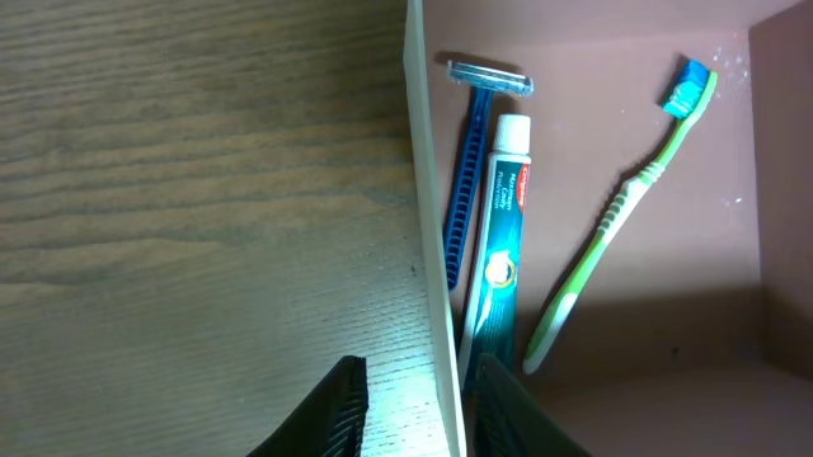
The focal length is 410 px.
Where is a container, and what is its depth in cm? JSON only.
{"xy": [673, 376], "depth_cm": 22.9}
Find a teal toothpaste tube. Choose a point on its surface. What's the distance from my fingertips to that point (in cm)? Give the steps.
Where the fingertips would meet: pixel (406, 375), depth: about 9.5 cm
Teal toothpaste tube: pixel (496, 273), depth: about 20.7 cm
Ahead = object depth - fingertip depth = 20.7 - 9.5 = 11.2 cm
Right of the fingertips: about 4.4 cm
Down from the fingertips: about -1.2 cm
Distance = sqrt(ahead^2 + right^2 + down^2) = sqrt(11.2^2 + 4.4^2 + (-1.2)^2) = 12.1 cm
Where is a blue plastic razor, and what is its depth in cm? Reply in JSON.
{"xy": [489, 81], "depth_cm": 20.8}
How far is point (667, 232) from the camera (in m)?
0.226
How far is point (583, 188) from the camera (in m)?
0.223
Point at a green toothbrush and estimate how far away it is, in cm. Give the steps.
Location: (692, 93)
Opposite edges: (534, 371), (706, 68)
Span in the image = sqrt((706 - 534)^2 + (371 - 68)^2) = 348 px
Real span: about 18.5 cm
Distance from the camera = focal length * real span / span in the image = 410 * 18.5 / 348 = 21.8 cm
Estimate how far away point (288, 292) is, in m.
0.220
